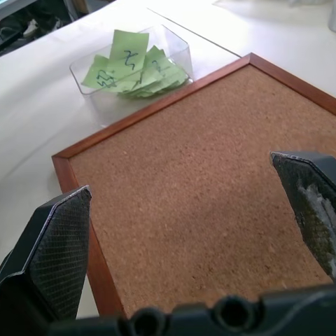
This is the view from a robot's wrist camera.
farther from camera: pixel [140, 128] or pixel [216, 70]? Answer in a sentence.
Pixel [216, 70], it's more distant.
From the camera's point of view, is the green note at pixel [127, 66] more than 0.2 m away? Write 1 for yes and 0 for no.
1
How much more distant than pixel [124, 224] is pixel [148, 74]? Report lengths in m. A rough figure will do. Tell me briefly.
About 0.12 m further away.
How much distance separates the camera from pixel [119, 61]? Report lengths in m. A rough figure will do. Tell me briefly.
Close to 0.38 m.
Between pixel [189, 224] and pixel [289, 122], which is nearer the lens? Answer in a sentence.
Pixel [189, 224] is closest.
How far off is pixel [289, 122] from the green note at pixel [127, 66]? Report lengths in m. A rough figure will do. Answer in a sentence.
It comes to 0.22 m.
